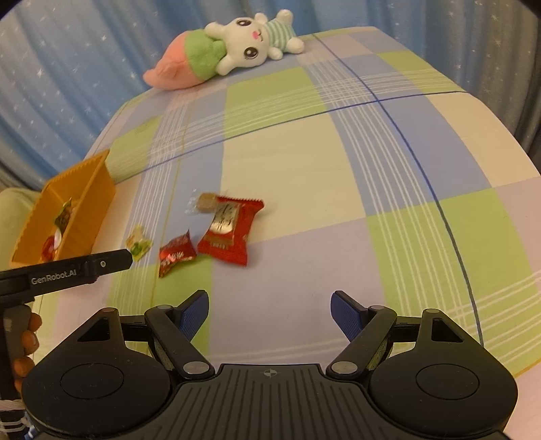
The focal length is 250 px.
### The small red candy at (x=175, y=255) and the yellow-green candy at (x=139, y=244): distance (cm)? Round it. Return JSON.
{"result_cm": 7}

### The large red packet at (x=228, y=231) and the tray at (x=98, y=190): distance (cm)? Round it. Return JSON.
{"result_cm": 25}

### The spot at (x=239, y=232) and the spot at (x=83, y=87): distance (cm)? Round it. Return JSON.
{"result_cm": 90}

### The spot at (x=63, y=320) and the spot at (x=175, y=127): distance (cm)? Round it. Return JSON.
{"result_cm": 37}

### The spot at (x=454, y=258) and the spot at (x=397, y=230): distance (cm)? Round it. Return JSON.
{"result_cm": 6}

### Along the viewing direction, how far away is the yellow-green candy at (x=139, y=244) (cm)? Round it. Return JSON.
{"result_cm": 27}

